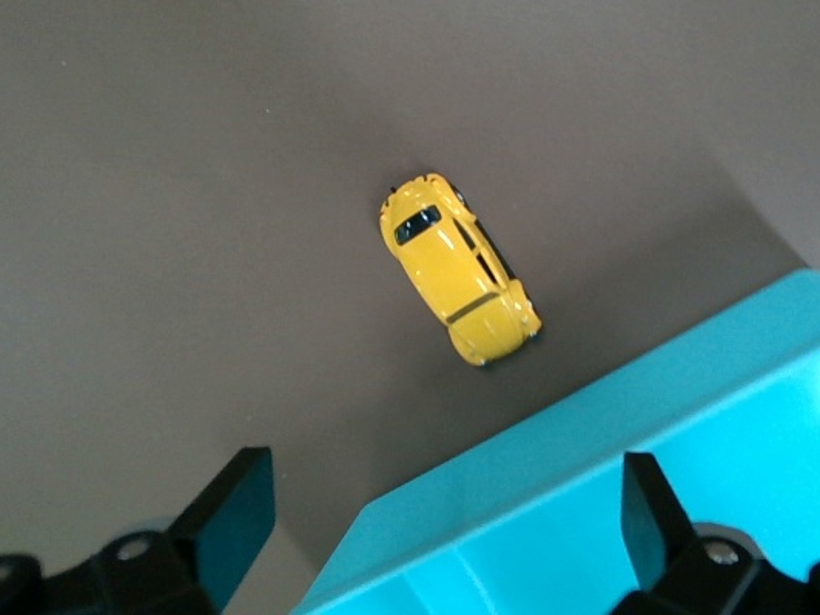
How much does the car measure along its longest side? 10.5 cm
Could you tell me whether the car would fit into a gap 9 cm wide? yes
